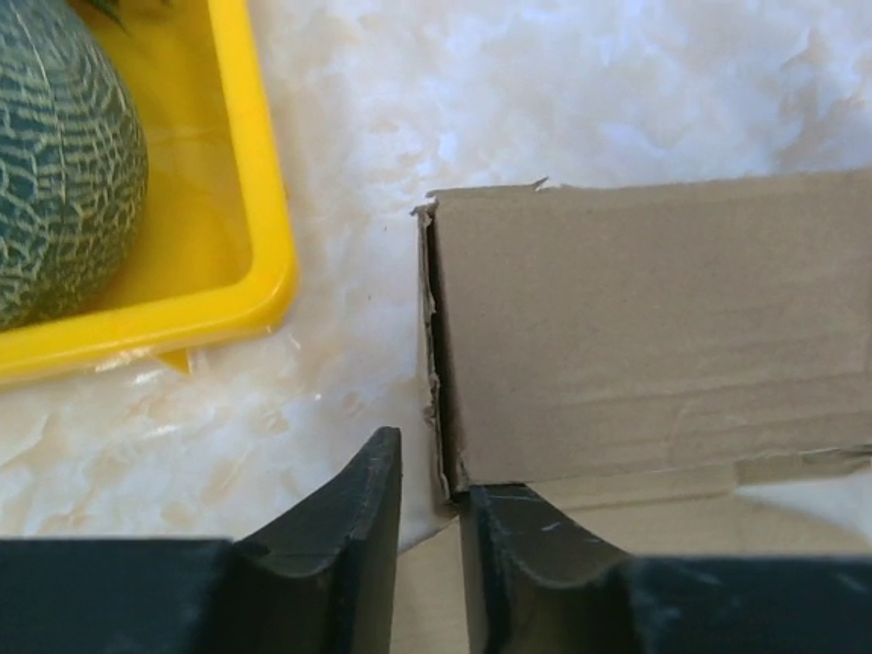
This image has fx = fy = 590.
tool tip to the green netted melon seen at column 37, row 129:
4.8 inches
range to the yellow tray seen at column 208, row 276 from gripper tips:
4.9 inches
